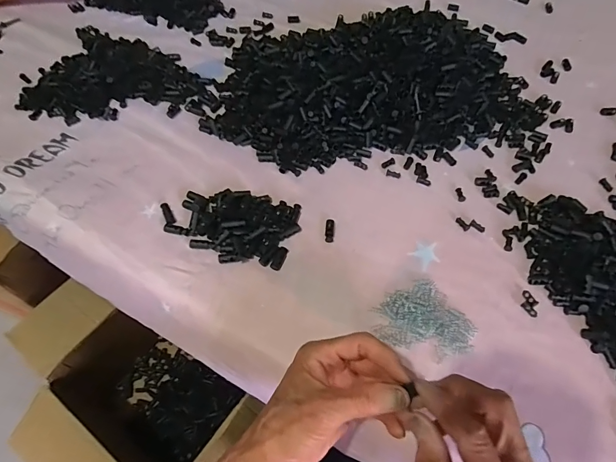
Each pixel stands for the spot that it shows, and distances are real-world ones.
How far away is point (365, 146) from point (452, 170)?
108 millimetres

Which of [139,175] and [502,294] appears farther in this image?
[139,175]

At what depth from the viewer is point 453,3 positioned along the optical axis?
66.1 centimetres

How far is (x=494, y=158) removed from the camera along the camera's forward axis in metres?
0.47

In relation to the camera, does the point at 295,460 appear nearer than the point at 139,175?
Yes

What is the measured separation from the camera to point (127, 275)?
40.5 cm

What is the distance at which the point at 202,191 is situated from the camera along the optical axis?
0.45 meters

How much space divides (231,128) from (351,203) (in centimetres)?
18.1

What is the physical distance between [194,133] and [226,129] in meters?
0.04

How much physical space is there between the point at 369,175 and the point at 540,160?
0.699ft

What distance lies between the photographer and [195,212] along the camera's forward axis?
41.8 centimetres

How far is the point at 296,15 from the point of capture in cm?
65.7

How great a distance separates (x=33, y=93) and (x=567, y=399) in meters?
0.71

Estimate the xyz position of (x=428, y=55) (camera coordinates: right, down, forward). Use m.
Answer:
(0.156, -0.227, 0.502)

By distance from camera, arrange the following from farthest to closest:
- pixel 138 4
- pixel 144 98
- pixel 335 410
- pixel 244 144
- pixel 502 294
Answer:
1. pixel 138 4
2. pixel 144 98
3. pixel 244 144
4. pixel 502 294
5. pixel 335 410

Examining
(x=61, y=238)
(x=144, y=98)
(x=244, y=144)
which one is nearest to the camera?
(x=61, y=238)

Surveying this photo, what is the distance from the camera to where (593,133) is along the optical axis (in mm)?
490

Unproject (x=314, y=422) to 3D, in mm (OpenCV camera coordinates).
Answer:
(4, 124, 256)

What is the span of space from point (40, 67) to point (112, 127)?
0.612ft

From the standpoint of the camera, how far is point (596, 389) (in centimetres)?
32.8

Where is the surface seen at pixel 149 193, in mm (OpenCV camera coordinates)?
(-175, -42, 448)

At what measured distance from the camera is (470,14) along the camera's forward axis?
646 millimetres

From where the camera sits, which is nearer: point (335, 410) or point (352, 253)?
point (335, 410)
